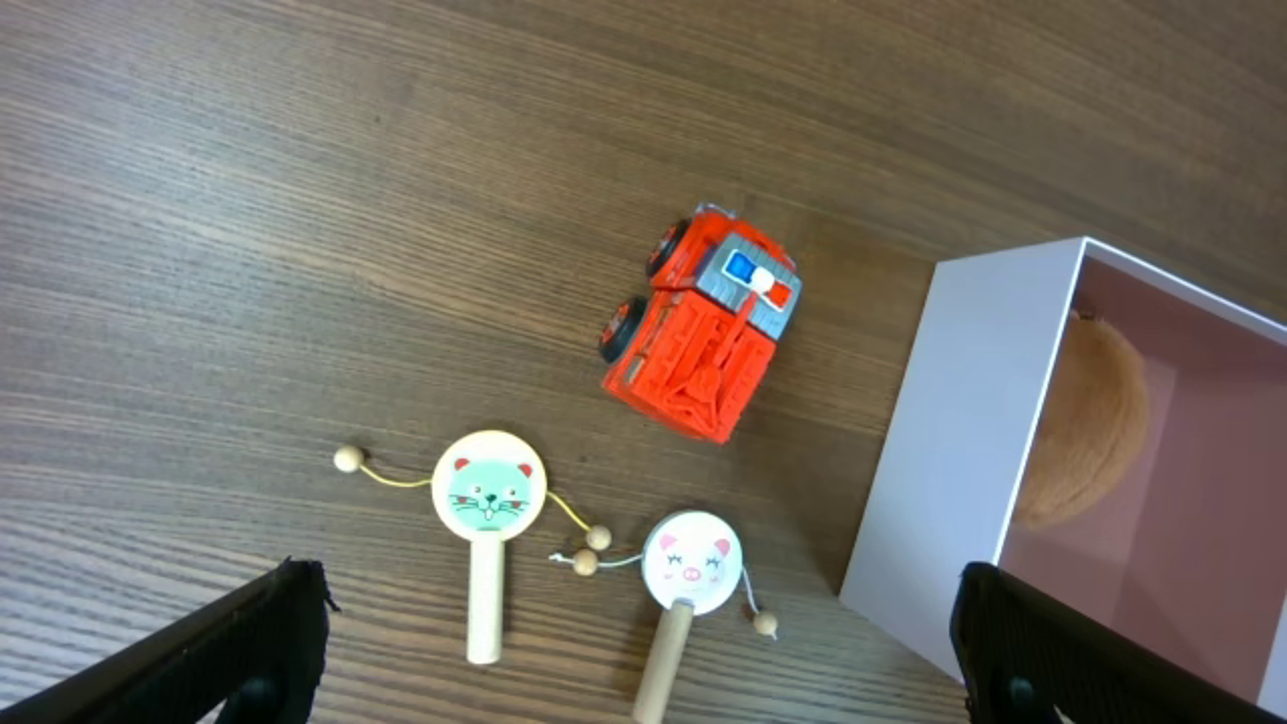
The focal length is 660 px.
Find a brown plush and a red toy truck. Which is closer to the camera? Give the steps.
Brown plush: pixel (1092, 425), depth: about 29.3 cm
Red toy truck: pixel (686, 342), depth: about 25.0 cm
Compare the depths: 25.0 < 29.3
Closer: red toy truck
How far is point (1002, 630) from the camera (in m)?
0.083
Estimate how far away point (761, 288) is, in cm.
25.3
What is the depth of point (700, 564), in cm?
31.6
